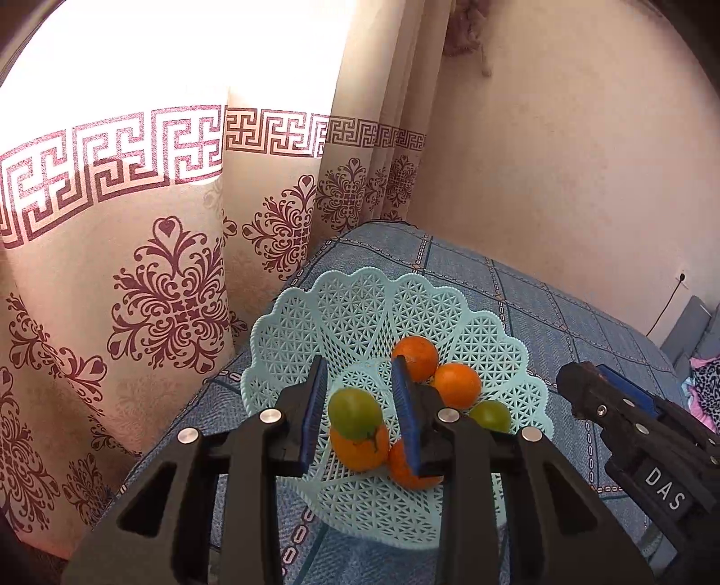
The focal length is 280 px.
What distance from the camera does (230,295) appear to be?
343 millimetres

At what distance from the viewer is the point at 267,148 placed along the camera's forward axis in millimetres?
244

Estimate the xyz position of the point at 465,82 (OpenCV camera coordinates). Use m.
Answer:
(0.395, -0.780, 0.735)

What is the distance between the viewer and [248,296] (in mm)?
344

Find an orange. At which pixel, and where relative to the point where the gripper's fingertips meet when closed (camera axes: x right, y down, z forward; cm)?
(360, 449), offset (0.2, 5.3, 0.9)

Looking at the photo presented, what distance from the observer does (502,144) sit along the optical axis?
0.813 metres

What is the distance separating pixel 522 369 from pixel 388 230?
320mm

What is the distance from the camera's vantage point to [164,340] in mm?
177

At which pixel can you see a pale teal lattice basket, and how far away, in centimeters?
(360, 292), 23.8 centimeters

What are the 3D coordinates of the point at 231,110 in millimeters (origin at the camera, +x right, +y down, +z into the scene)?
(-128, -187, 214)

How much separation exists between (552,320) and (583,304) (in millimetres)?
192

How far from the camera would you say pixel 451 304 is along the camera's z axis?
24.4 centimetres

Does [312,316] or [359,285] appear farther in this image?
[359,285]

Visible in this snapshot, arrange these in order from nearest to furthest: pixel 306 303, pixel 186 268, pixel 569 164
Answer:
pixel 186 268 < pixel 306 303 < pixel 569 164

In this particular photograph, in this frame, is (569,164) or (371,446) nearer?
(371,446)

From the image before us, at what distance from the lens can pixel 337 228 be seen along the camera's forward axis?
49.0 cm

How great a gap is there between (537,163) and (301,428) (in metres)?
1.136

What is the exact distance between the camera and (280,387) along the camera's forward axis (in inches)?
6.36

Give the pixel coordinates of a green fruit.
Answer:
(353, 411)

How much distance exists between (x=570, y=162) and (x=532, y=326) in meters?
0.902
